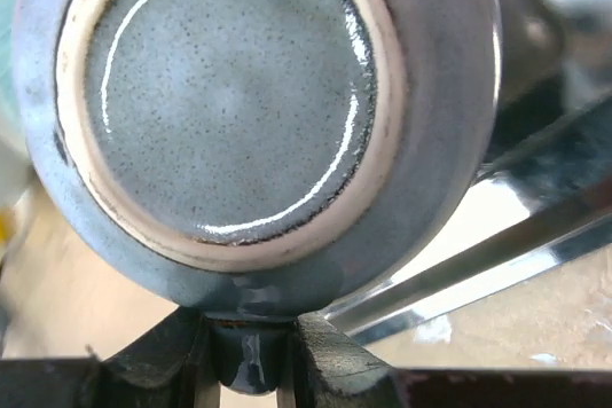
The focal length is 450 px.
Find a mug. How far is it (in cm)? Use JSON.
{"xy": [259, 124], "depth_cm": 7.5}
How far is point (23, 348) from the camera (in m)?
0.51
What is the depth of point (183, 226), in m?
0.08
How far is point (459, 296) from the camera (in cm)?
19.9
